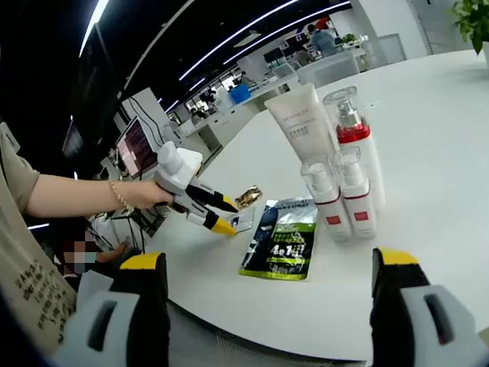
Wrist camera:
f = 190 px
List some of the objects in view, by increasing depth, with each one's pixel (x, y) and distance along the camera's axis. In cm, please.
- white squeeze tube: [357, 199]; 16.6 cm
- white squeeze tube: [321, 181]; 17.3 cm
- white red pump bottle: [352, 129]; 17.5 cm
- white squeeze tube: [298, 112]; 19.5 cm
- black green snack pouch: [281, 246]; 26.3 cm
- gold foil wrapper: [253, 193]; 43.3 cm
- computer monitor: [136, 152]; 66.7 cm
- blue plastic object: [240, 93]; 280.8 cm
- green potted plant: [349, 38]; 362.7 cm
- computer monitor: [295, 41]; 394.4 cm
- computer monitor: [276, 54]; 453.8 cm

